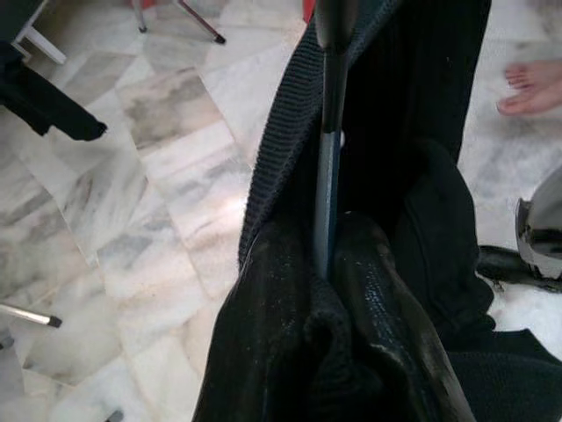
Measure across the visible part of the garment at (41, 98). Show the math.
Real size ≈ 12.5 cm
Endpoints: (24, 120), (53, 85)
Size in the image = √((53 − 24)² + (120 − 85)²) = 45 px
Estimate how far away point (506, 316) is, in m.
0.712
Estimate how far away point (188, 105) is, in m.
1.202
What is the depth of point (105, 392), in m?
0.903
